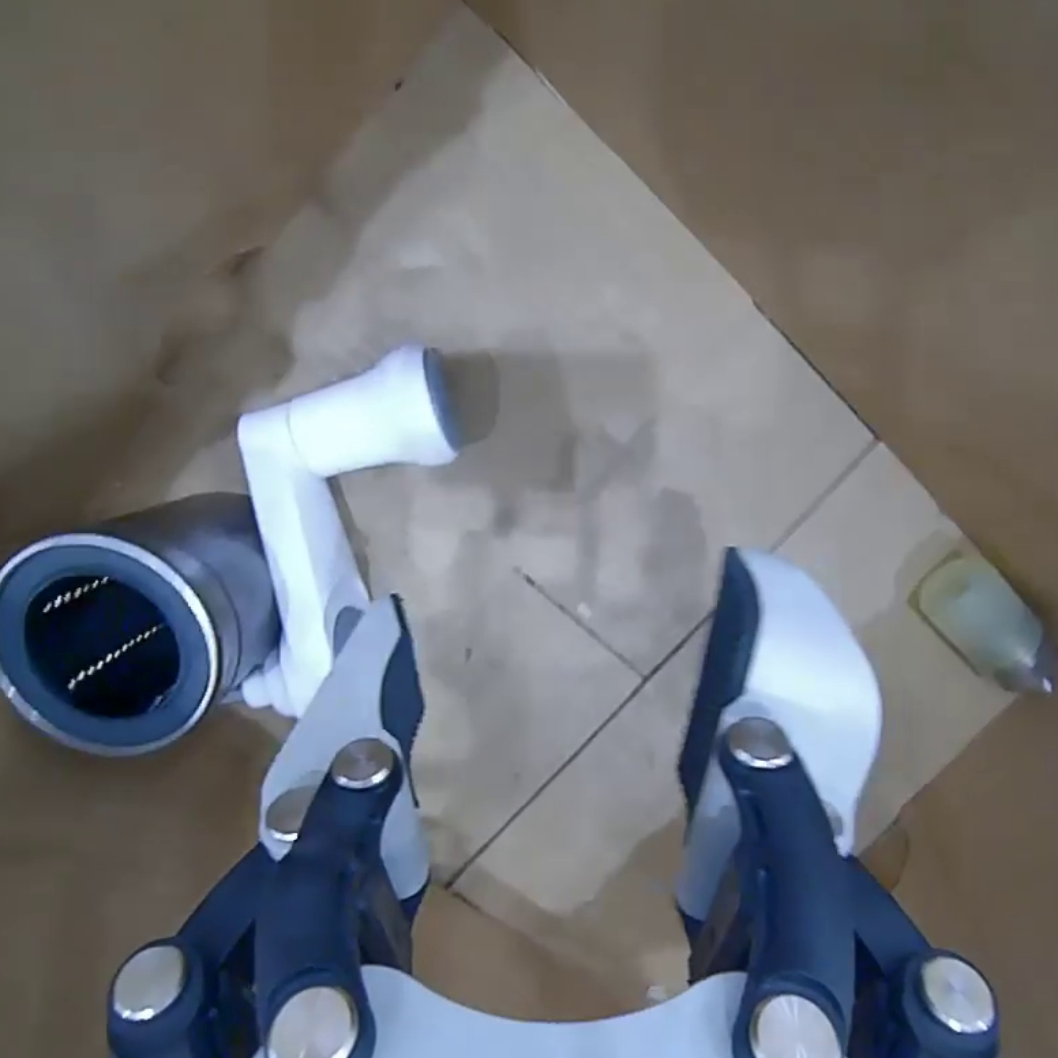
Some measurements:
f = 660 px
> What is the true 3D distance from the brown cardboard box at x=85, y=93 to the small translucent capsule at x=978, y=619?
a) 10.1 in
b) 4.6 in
a
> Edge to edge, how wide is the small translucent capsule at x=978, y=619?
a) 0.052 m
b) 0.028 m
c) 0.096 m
b
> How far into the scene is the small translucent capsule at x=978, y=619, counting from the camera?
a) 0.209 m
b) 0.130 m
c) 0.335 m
a
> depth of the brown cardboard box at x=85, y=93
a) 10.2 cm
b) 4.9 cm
a
